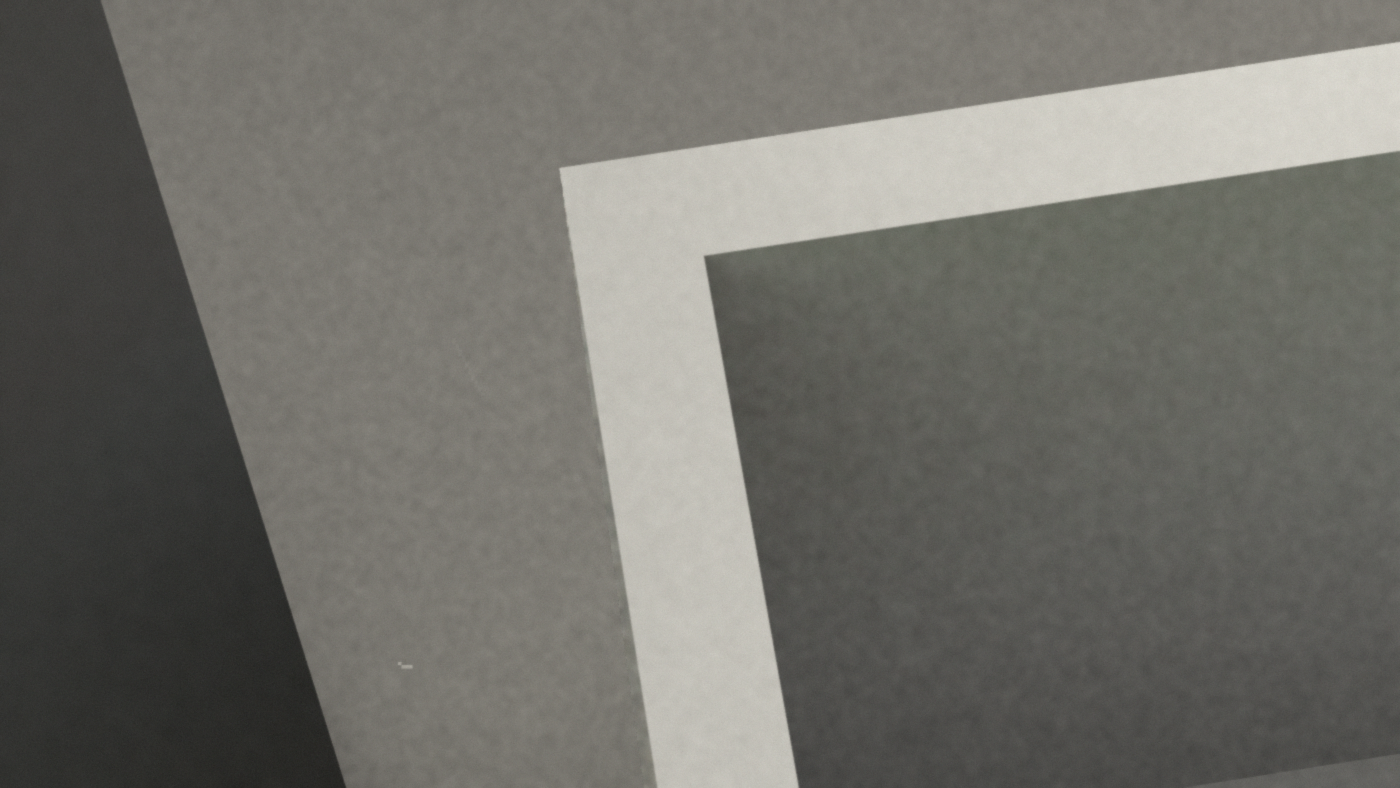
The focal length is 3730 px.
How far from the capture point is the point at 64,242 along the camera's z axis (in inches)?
15.11

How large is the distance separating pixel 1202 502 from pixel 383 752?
0.485ft

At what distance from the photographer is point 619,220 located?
0.40 m

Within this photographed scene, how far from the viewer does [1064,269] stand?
409 mm

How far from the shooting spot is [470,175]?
0.60 metres

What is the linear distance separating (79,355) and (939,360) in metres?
0.10

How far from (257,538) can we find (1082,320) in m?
0.11

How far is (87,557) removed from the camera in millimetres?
432

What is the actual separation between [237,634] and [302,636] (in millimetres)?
94

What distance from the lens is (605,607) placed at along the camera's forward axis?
56.5 cm

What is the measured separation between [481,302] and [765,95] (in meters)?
0.06

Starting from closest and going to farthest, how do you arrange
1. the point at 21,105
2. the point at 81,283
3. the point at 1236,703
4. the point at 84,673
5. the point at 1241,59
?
the point at 21,105 → the point at 81,283 → the point at 84,673 → the point at 1236,703 → the point at 1241,59

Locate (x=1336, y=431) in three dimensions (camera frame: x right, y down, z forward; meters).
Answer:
(0.077, 0.005, 0.452)

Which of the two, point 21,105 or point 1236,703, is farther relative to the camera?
point 1236,703

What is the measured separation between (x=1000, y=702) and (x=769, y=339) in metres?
0.11

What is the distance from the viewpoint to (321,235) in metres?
0.60

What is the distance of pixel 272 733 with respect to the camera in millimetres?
498

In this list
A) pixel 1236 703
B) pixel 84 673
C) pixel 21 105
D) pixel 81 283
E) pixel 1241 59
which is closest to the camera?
pixel 21 105

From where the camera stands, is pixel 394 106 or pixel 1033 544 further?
pixel 394 106

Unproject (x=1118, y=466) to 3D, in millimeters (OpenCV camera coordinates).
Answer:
(51, 9, 452)

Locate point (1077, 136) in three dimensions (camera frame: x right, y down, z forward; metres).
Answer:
(0.041, -0.028, 0.400)

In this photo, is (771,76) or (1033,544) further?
(771,76)

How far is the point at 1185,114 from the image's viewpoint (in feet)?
1.32
